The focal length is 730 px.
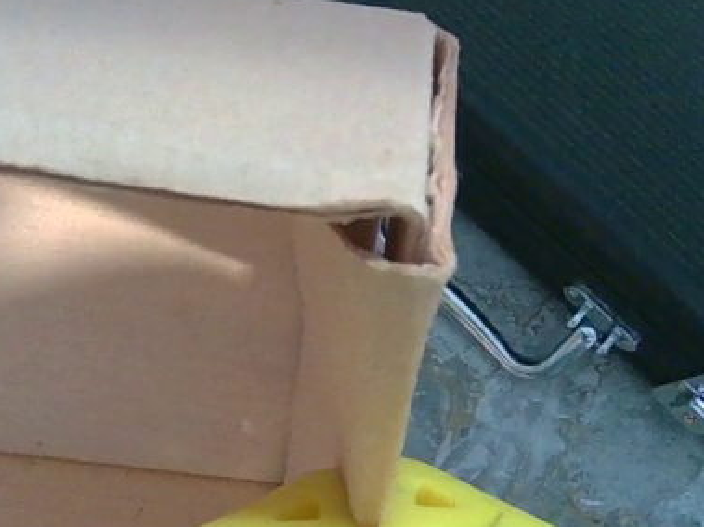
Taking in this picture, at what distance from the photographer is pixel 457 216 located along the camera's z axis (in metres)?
0.32

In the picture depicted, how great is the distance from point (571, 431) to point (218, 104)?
10.46 inches

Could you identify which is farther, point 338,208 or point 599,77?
point 599,77

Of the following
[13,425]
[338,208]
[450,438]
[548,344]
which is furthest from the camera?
[548,344]

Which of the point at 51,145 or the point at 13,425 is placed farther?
the point at 13,425

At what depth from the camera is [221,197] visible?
0.204 feet

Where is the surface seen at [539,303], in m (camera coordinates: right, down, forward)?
(0.081, 0.017, 0.315)

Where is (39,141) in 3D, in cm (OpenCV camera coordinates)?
(-2.8, -1.1, 6.4)

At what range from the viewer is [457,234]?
1.040 feet

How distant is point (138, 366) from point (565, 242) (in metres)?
0.18

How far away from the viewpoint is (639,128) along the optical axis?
274 mm

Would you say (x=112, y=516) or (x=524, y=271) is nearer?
(x=112, y=516)

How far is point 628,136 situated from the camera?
27.2 centimetres

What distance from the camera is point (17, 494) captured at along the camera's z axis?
0.495ft

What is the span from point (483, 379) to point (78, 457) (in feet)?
0.61

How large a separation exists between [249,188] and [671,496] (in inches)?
11.55

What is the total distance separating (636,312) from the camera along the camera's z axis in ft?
0.90

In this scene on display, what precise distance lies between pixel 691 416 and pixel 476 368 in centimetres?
8.4

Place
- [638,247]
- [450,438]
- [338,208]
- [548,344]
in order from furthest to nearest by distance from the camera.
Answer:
1. [548,344]
2. [450,438]
3. [638,247]
4. [338,208]

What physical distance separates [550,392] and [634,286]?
2.48 inches

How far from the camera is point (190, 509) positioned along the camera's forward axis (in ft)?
0.50

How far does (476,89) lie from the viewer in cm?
26.6

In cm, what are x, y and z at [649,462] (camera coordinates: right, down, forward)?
(12.3, 8.3, 30.3)
